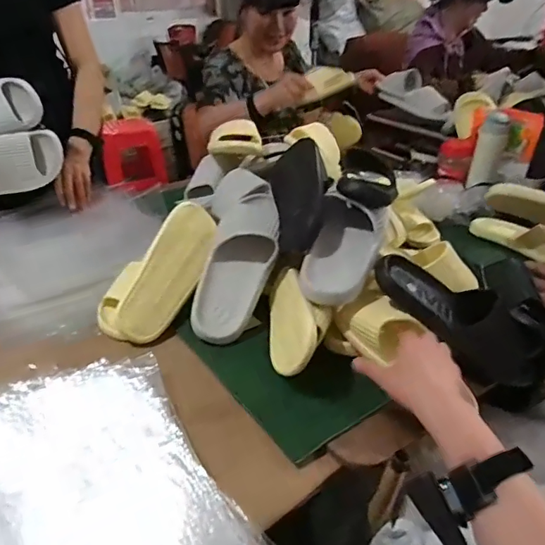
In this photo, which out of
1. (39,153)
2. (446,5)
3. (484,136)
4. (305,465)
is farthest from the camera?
(446,5)

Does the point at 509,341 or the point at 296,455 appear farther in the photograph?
the point at 509,341

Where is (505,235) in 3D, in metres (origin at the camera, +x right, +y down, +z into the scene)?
(0.563, -0.089, 1.121)

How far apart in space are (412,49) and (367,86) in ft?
1.986

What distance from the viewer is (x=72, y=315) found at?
785 mm

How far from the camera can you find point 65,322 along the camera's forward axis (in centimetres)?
77.5

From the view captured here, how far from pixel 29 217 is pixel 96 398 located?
2.183 ft

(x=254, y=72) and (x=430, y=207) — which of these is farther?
(x=254, y=72)

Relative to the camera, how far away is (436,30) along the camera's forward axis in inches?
85.03

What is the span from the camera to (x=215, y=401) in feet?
2.067

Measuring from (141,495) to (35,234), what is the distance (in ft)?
2.431

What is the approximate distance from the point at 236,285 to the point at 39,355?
0.327m

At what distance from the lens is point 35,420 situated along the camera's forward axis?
54.3cm

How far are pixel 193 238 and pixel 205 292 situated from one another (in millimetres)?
126

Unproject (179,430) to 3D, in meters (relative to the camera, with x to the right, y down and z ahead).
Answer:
(-0.111, 0.187, 0.549)

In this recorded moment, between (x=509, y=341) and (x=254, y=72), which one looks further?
(x=254, y=72)

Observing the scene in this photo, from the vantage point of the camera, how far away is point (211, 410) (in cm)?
61.9

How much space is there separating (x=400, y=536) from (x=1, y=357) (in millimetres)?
629

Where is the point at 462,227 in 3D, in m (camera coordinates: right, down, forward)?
(0.479, -0.115, 1.169)

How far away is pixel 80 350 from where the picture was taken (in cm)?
75.7

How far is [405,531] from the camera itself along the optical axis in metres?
0.585

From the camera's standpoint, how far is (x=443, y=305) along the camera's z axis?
0.667m

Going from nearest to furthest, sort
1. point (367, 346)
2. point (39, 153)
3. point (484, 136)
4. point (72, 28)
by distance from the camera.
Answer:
point (367, 346) < point (39, 153) < point (72, 28) < point (484, 136)
